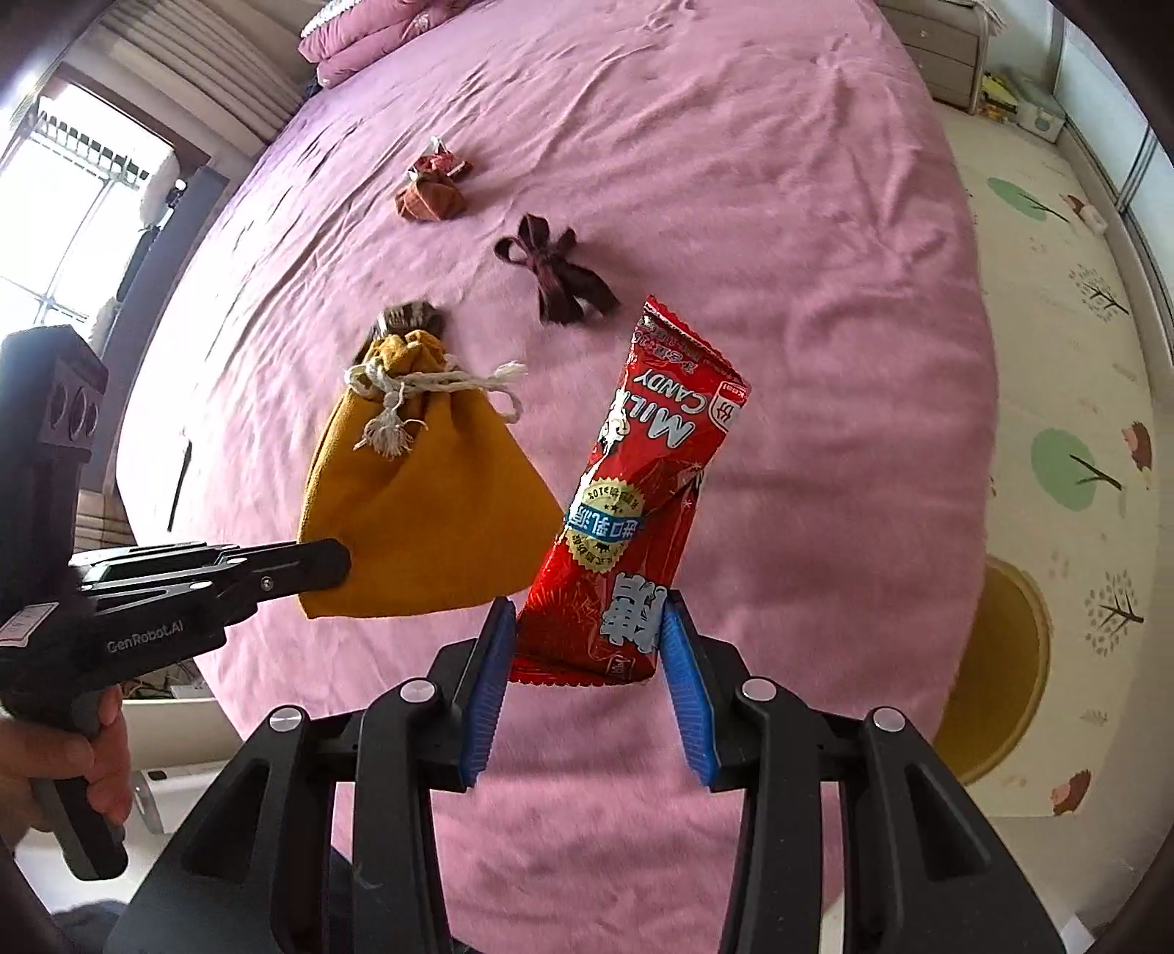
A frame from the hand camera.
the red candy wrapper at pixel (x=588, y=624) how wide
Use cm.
It measures about 3.0 cm.
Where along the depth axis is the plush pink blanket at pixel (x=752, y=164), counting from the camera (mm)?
It's 252 mm away.
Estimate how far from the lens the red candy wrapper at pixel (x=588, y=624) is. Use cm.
Somewhere near 11.4 cm.
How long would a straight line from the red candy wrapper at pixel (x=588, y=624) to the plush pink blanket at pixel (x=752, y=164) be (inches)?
Roughly 13.2 in in a straight line.
